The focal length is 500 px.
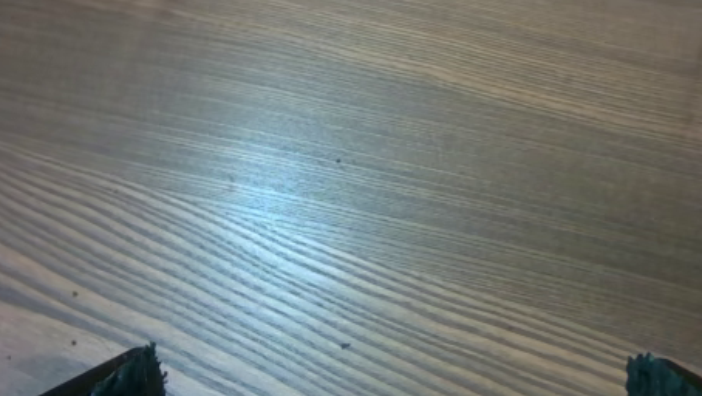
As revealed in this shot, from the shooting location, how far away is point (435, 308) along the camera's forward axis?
0.272 meters

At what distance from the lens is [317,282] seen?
0.951ft

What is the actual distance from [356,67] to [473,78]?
77mm

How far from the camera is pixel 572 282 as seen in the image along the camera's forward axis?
10.30 inches

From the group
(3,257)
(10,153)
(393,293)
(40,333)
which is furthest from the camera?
(10,153)

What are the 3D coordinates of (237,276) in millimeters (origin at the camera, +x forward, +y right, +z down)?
(301, -65, 46)

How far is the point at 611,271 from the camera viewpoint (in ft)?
0.850

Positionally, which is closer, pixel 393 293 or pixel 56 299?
pixel 393 293

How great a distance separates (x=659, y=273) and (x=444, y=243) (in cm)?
11.8

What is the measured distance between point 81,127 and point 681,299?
15.19 inches

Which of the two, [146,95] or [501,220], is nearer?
[501,220]

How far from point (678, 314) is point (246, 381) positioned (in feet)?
0.768

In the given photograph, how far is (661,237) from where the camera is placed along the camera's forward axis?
25.9 centimetres

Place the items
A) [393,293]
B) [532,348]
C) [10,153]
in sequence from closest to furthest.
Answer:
1. [532,348]
2. [393,293]
3. [10,153]

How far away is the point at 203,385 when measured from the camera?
0.284 meters

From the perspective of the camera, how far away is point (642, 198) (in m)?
0.268

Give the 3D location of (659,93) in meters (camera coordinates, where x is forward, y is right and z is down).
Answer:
(0.287, 0.188, -0.064)

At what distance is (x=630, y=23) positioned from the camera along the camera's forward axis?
30.6cm

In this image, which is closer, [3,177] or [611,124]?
[611,124]

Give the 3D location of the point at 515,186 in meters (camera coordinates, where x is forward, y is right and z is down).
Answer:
(0.286, 0.097, -0.007)

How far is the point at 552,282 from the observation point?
26.4cm

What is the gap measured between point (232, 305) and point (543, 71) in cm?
23.6

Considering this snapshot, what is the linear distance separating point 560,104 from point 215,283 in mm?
233
